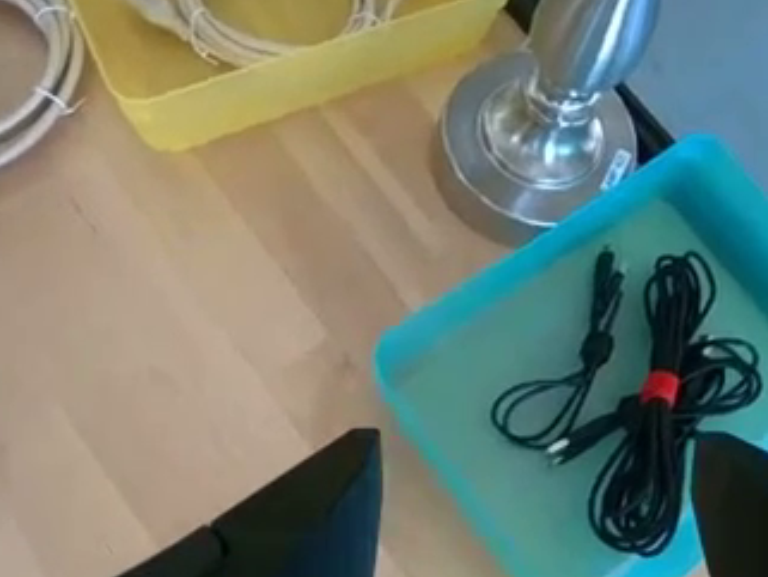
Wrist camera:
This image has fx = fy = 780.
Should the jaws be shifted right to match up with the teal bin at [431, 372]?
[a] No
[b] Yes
a
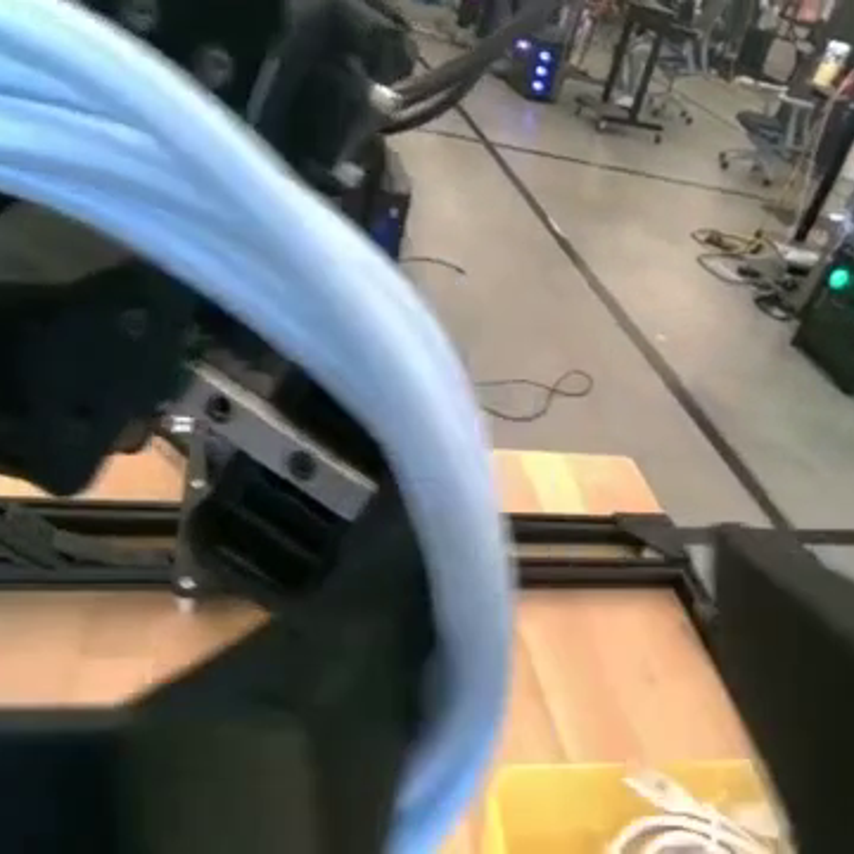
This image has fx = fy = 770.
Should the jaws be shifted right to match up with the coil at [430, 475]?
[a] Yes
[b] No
b
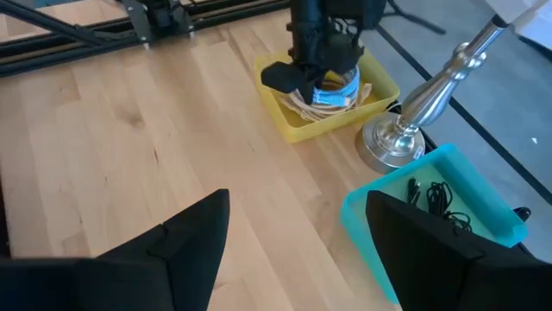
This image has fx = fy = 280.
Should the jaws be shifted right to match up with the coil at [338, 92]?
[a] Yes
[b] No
a
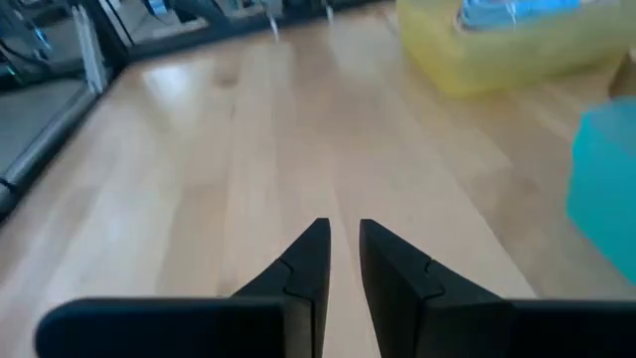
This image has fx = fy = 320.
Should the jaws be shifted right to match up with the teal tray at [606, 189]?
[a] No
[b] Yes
b
